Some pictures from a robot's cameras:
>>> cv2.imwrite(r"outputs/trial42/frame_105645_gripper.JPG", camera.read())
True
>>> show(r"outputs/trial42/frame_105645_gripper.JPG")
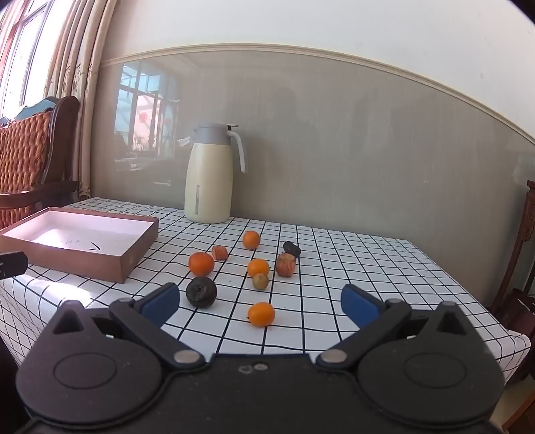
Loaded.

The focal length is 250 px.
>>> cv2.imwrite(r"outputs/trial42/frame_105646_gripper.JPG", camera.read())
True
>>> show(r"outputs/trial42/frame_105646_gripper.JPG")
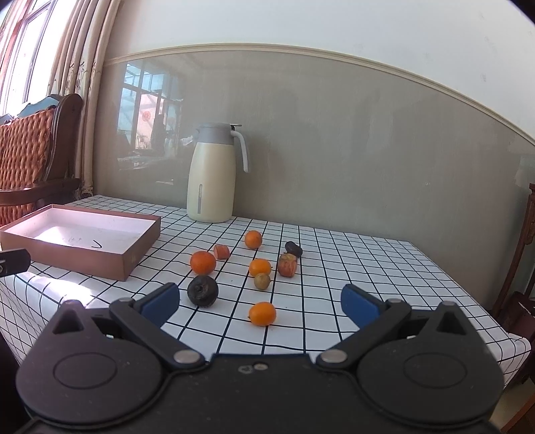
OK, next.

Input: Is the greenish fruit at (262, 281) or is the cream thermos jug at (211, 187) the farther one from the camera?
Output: cream thermos jug
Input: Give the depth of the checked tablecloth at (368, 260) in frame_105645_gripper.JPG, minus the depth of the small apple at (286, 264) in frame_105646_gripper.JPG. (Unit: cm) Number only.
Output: 11.8
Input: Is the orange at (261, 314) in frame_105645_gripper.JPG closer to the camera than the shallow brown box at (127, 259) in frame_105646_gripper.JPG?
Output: yes
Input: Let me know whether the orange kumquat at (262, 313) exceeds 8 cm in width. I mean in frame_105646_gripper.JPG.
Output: no
